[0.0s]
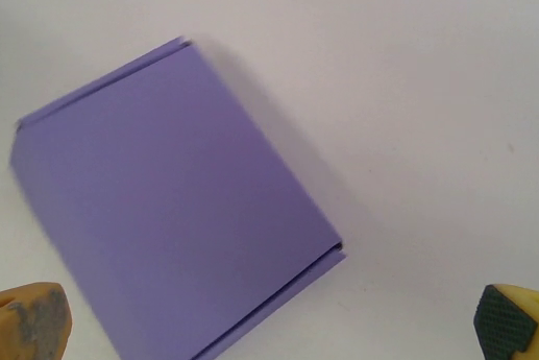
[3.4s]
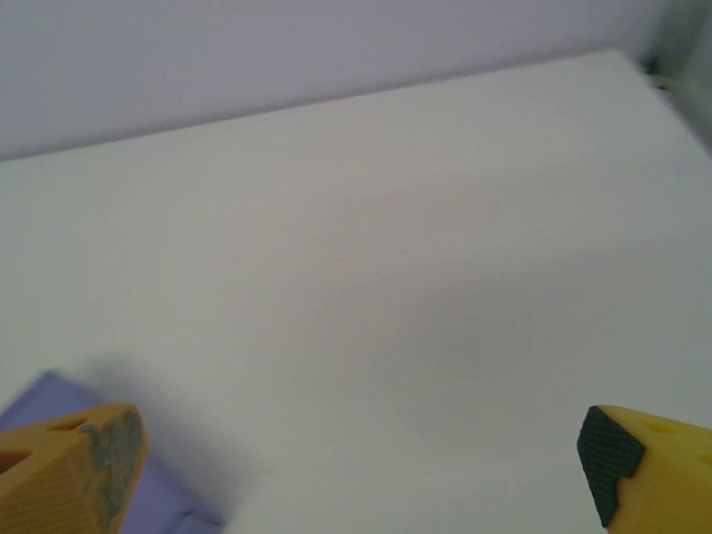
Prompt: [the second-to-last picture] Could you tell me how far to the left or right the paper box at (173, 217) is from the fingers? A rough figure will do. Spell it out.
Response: five centimetres to the left

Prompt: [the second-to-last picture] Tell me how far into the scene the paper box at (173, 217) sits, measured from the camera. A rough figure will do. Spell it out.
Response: twenty centimetres

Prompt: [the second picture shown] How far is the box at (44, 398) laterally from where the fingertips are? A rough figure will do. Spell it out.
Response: twenty centimetres to the left

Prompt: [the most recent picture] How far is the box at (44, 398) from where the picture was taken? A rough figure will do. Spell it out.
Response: twenty-eight centimetres

